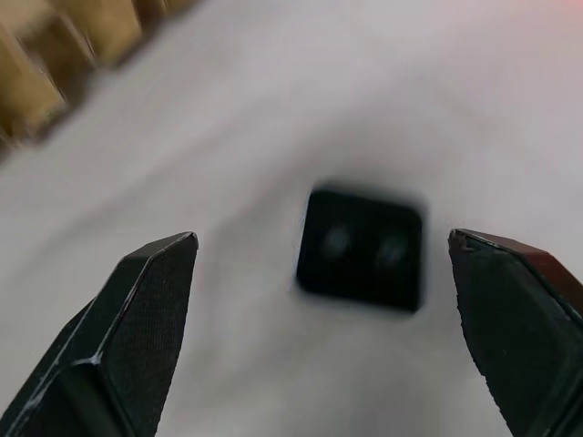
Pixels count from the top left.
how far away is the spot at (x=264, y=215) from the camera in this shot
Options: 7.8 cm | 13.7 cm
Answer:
13.7 cm
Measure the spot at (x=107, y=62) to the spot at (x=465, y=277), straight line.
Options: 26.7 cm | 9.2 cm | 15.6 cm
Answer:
15.6 cm
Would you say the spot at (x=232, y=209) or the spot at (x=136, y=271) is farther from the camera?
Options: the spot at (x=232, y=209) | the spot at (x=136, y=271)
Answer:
the spot at (x=232, y=209)
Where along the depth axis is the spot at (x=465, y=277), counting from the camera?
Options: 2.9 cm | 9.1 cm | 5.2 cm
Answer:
9.1 cm
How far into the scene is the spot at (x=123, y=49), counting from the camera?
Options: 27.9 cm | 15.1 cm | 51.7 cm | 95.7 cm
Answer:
15.1 cm
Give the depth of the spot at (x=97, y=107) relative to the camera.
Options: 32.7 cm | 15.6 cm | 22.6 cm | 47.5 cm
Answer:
15.6 cm
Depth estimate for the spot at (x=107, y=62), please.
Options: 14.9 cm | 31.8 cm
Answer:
14.9 cm
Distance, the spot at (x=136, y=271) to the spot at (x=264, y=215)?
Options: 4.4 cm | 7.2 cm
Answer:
7.2 cm
